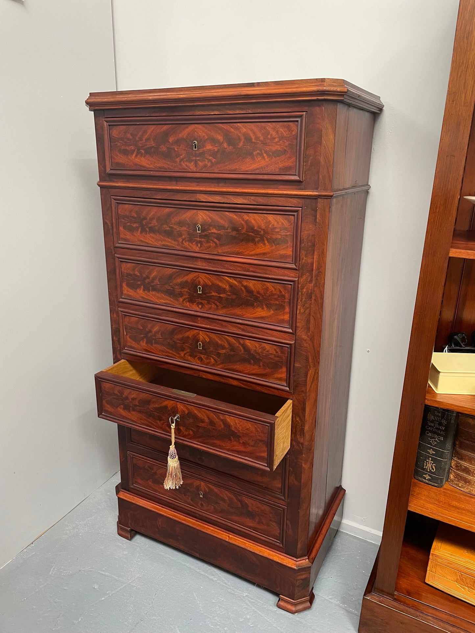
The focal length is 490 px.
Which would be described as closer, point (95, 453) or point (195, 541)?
point (195, 541)

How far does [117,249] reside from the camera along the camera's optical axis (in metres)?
1.53

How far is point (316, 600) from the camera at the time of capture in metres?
1.60

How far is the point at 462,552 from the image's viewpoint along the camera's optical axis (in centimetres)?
149

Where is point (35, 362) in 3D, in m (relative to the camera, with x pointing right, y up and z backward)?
(-0.72, -0.17, -1.73)

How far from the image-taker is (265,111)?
1.17m

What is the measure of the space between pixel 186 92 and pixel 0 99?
0.63m

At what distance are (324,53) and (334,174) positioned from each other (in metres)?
0.55

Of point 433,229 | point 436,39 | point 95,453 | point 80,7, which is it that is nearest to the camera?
point 433,229

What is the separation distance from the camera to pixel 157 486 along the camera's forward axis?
173 cm

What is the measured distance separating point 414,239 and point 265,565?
3.76 ft

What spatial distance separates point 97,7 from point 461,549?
85.8 inches

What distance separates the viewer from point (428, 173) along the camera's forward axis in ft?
4.75

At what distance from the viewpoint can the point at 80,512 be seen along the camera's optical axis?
6.49 feet

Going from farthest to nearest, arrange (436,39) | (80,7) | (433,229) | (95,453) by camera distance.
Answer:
(95,453) → (80,7) → (436,39) → (433,229)

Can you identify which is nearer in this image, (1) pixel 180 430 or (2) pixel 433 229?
(2) pixel 433 229

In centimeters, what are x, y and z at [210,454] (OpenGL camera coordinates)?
(-9, -44, -156)

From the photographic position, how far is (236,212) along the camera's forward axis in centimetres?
129

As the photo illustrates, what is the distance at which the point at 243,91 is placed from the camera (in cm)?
116

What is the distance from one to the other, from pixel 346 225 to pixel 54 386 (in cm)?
121

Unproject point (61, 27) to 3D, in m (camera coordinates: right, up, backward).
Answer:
(-0.58, 0.96, -1.60)

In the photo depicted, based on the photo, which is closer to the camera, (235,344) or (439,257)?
(439,257)

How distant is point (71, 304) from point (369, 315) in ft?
3.58
